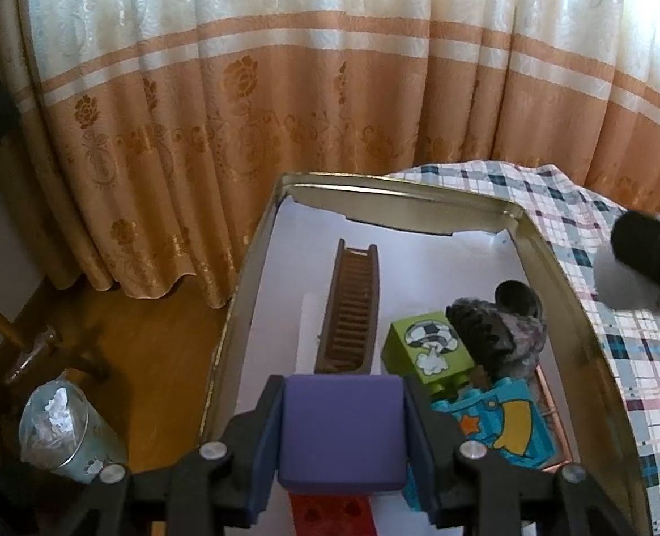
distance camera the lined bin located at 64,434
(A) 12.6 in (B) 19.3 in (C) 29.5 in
B
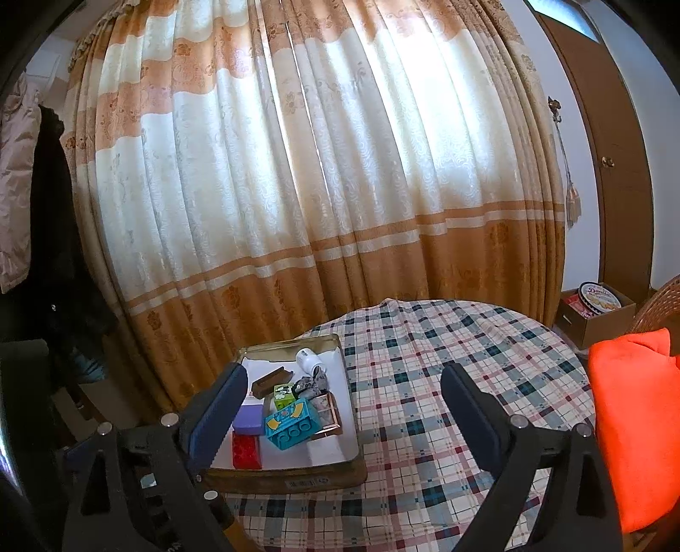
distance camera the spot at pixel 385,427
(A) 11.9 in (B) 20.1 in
A
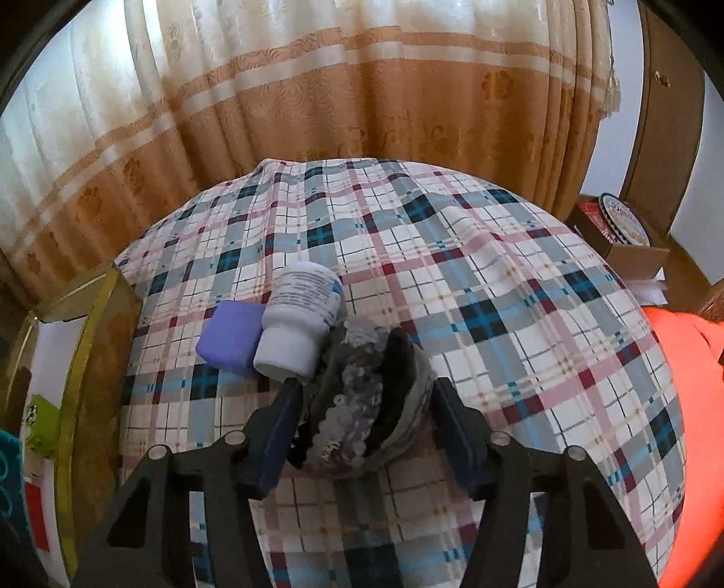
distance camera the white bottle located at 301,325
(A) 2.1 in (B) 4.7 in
B
